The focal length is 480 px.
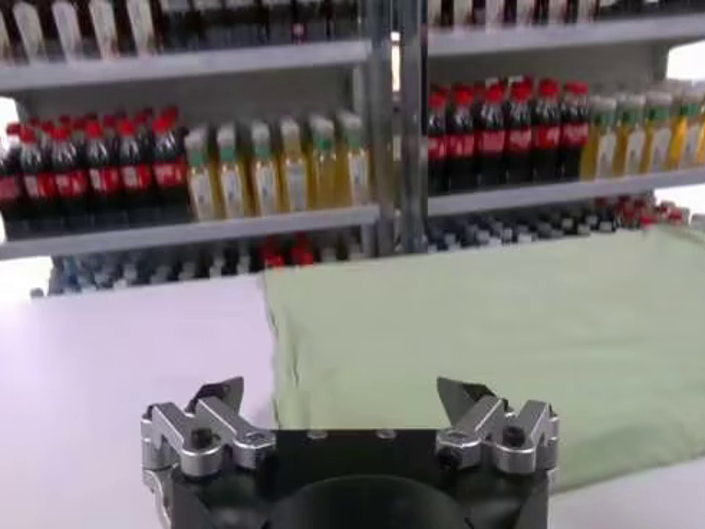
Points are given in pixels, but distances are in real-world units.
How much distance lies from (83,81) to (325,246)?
71.0 cm

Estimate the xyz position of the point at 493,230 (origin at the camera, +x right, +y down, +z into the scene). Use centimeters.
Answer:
(38.7, -9.3, 135.6)

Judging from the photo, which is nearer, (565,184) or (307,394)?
(307,394)

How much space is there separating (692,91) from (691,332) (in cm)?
110.5

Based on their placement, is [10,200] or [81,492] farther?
[10,200]

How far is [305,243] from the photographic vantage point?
1288 mm

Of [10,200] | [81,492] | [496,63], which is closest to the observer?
[81,492]

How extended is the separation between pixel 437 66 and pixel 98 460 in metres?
1.354

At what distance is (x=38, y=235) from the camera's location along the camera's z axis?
101.9cm

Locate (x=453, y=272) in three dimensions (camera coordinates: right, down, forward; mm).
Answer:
(117, 10, 573)

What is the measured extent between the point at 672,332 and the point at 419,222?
64.7cm

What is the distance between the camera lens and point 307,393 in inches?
14.55

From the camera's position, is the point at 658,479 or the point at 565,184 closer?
the point at 658,479

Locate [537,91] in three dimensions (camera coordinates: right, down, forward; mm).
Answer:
(457, -430, 1222)

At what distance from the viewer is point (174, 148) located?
102.5cm

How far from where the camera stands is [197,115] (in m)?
1.303

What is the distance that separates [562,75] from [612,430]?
143.9 cm

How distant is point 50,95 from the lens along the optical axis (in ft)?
4.025

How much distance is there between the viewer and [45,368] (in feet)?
1.325

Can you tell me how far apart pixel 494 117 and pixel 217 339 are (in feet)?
3.085

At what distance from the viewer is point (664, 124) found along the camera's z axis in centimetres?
122.8

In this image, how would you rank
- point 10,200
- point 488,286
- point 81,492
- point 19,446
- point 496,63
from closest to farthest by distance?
point 81,492 < point 19,446 < point 488,286 < point 10,200 < point 496,63

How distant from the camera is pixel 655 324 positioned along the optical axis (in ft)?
1.497
